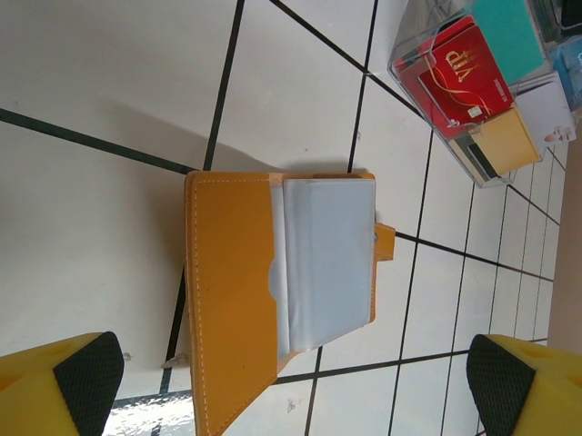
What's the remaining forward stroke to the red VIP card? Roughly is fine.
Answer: Along the gripper's pointing direction, the red VIP card lies ahead of the fingertips by 207 mm.
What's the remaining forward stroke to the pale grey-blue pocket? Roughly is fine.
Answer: Along the gripper's pointing direction, the pale grey-blue pocket lies ahead of the fingertips by 106 mm.
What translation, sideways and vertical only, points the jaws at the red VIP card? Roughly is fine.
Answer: Lining up the fingers on the red VIP card means moving them 119 mm right and 53 mm up.
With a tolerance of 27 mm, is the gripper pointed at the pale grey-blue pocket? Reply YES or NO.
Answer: NO
